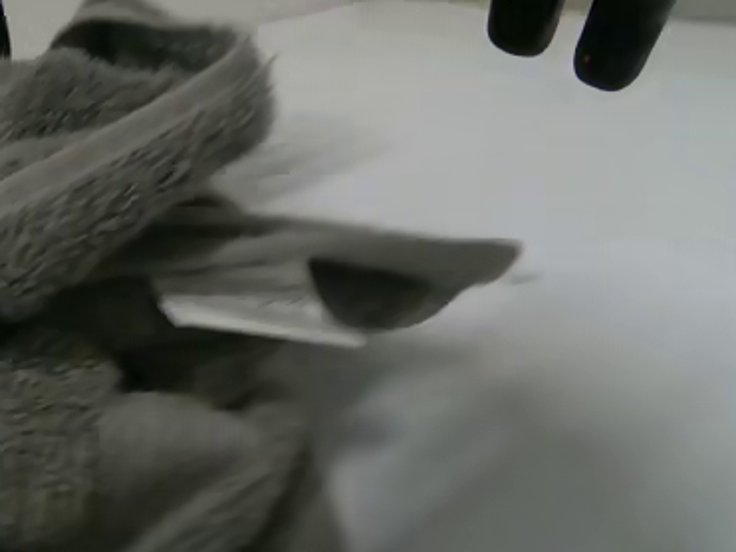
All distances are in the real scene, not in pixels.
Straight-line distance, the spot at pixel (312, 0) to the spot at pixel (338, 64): 10.4 inches.
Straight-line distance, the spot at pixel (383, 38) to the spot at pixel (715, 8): 11.1 inches.
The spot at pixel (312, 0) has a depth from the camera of 33.7 inches.
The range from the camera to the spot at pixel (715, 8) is 27.4 inches.
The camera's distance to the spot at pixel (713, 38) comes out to 25.6 inches.
